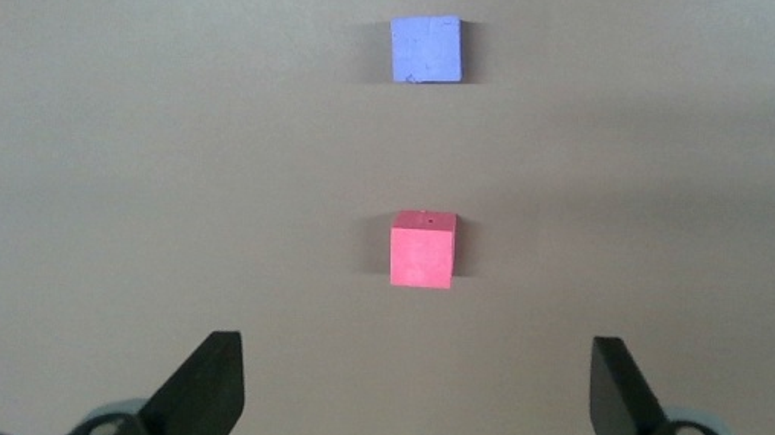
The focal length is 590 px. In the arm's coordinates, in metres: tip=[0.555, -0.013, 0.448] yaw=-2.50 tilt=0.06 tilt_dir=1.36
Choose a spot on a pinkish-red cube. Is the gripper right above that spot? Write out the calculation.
Pinkish-red cube: at (423, 249)
Spot straight below the gripper: (465, 151)
Gap right in the image ≈ -0.039 m
Gap up in the image ≈ -0.088 m
Image right, in the arm's axes = (cos(yaw), sin(yaw)) = (cos(-2.50), sin(-2.50)) = (-0.801, -0.598)
Image up, in the arm's axes = (-sin(yaw), cos(yaw)) = (0.598, -0.801)
Move = gap right · image right + gap up · image up = -0.039 · (-0.801, -0.598) + (-0.088) · (0.598, -0.801) = (-0.021, 0.094) m
Goal = tip + move = (0.555, -0.013) + (-0.021, 0.094) = (0.534, 0.081) m
Length of the move = √((-0.021)² + 0.094²) = 0.096 m
Lined up (within 0.02 m)? 0.096 ≥ 0.02, so no
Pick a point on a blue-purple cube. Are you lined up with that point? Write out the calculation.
Blue-purple cube: at (427, 52)
Spot straight below the gripper: (465, 151)
Gap right in the image ≈ -0.030 m
Gap up in the image ≈ 0.100 m
Image right, in the arm's axes = (cos(yaw), sin(yaw)) = (cos(-2.50), sin(-2.50)) = (-0.801, -0.598)
Image up, in the arm's axes = (-sin(yaw), cos(yaw)) = (0.598, -0.801)
Move = gap right · image right + gap up · image up = -0.030 · (-0.801, -0.598) + 0.100 · (0.598, -0.801) = (0.084, -0.062) m
Goal = tip + move = (0.555, -0.013) + (0.084, -0.062) = (0.639, -0.075) m
Length of the move = √(0.084² + (-0.062)²) = 0.104 m
Lined up (within 0.02 m)? 0.104 ≥ 0.02, so no
